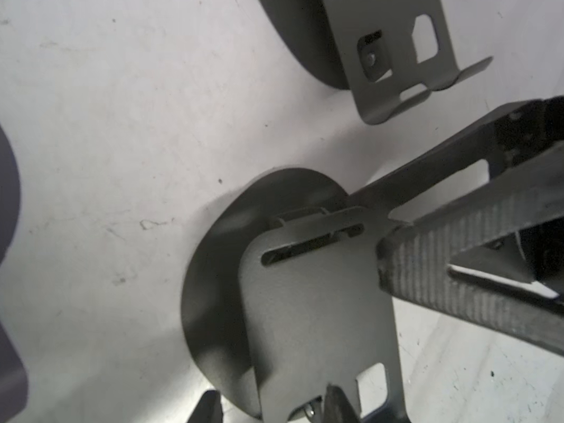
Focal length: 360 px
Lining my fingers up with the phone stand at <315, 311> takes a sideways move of 0.7in to the right.
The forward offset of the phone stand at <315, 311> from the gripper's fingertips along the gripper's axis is 1.0in.
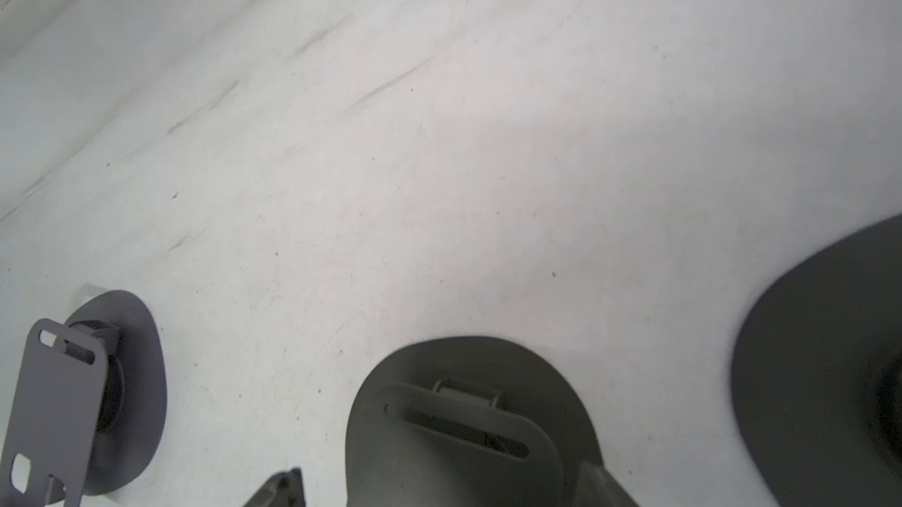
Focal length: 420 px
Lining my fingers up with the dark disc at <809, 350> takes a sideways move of 3.6in to the right.
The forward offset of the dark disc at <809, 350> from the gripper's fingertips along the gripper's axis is 0.8in.
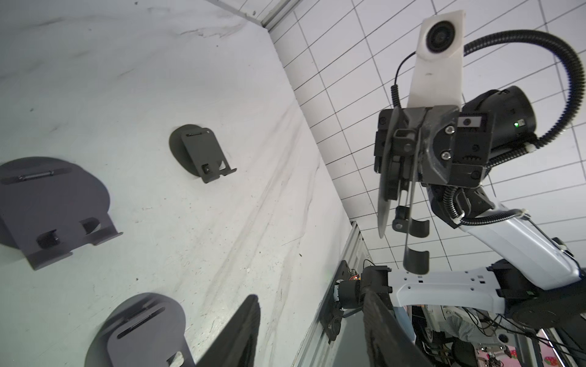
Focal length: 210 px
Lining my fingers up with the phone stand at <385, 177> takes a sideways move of 2.3in to the right.
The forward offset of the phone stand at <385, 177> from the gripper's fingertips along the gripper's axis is 2.9in.
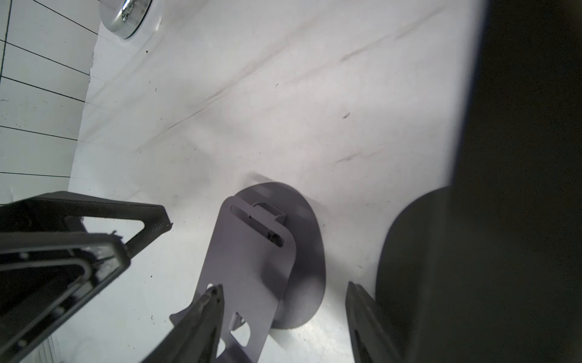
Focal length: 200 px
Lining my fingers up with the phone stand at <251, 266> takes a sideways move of 0.7in to the left.
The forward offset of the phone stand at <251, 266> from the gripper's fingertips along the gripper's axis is 0.7in.
